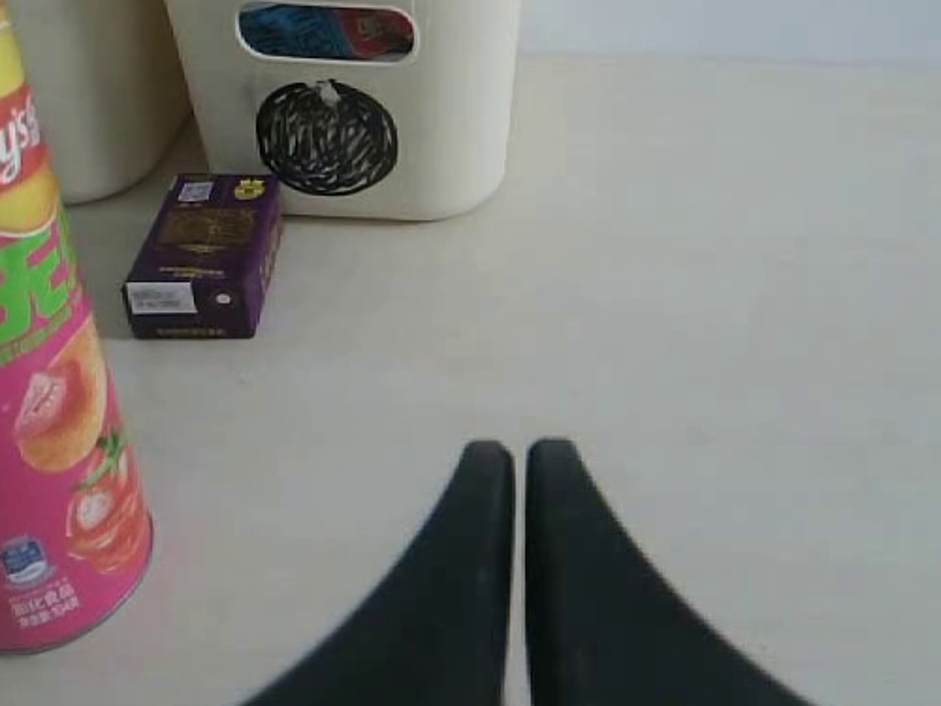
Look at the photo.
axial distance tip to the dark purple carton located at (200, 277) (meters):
0.257
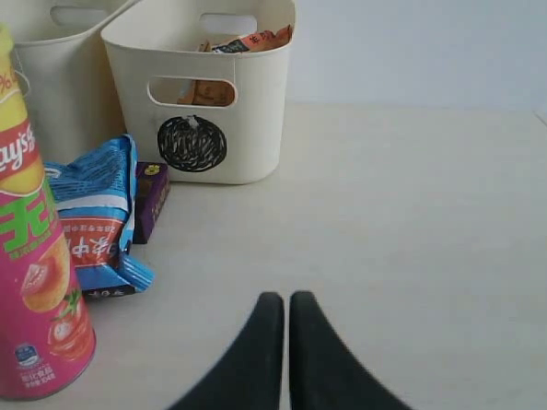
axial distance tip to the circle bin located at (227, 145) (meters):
0.332
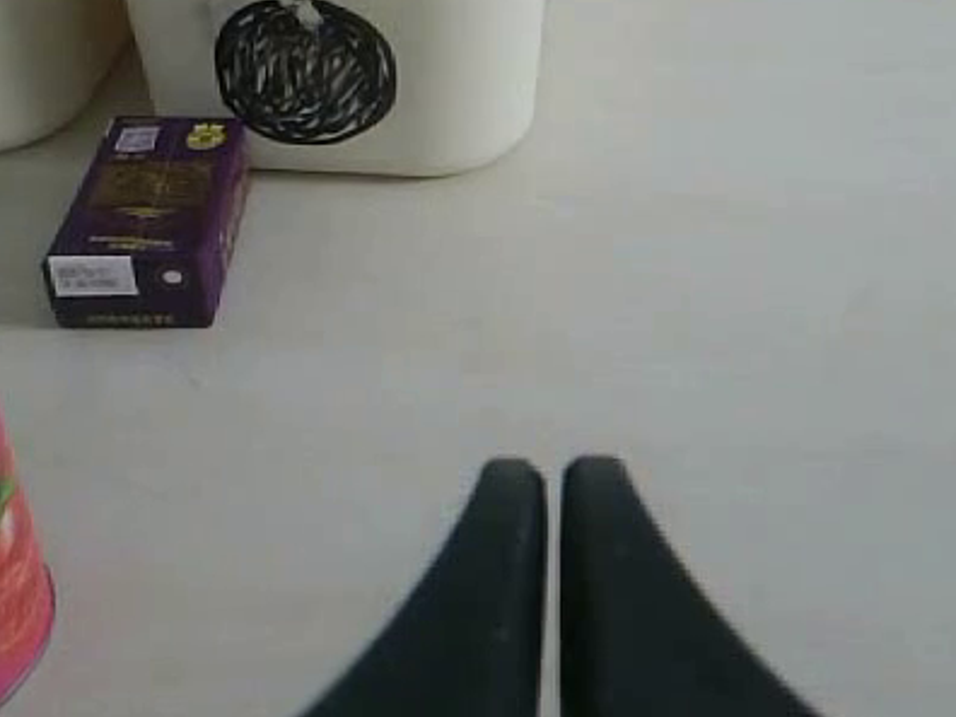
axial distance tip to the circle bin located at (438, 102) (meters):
0.338
